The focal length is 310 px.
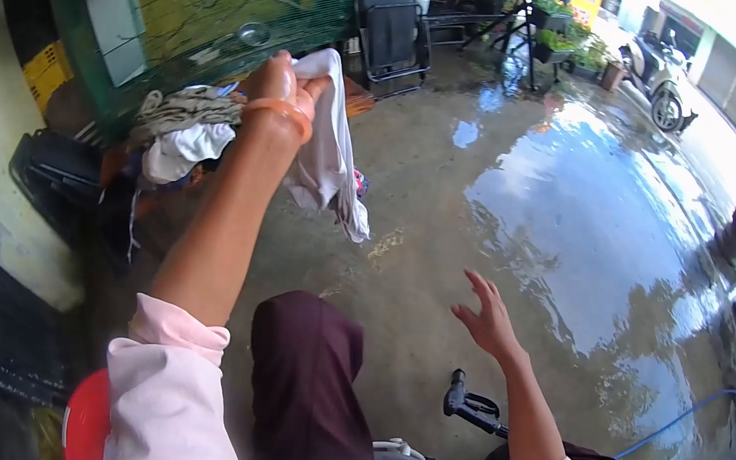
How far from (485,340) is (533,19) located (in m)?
2.144

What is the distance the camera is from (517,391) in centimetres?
33.8

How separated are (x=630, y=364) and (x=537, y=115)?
160.9 cm

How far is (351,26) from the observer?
132.7 centimetres

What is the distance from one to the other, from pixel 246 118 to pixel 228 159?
0.124ft

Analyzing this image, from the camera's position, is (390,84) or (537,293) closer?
(537,293)

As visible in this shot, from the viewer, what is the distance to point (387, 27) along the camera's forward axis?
1338 mm

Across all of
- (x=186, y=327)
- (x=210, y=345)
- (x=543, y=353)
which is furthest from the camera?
(x=543, y=353)

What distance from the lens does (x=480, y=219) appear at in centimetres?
110.5

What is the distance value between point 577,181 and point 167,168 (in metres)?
1.755

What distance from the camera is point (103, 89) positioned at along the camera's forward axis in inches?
44.37

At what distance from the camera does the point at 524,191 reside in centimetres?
154.9

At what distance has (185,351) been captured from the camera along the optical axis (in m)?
0.194

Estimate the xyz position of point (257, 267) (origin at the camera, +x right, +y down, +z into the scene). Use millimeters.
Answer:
(-366, 123, 969)

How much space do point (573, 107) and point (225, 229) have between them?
2.462m

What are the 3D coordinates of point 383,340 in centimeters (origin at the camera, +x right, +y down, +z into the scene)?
(4.3, 31.3, 83.3)

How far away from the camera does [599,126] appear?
165.5 centimetres

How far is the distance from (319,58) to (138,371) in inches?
13.27

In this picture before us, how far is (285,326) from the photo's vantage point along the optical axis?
1.212ft

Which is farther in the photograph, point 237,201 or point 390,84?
point 390,84

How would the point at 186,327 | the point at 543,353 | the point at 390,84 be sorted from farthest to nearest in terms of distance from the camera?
the point at 390,84, the point at 543,353, the point at 186,327

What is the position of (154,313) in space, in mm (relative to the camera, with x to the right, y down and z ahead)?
(-170, 63, 193)
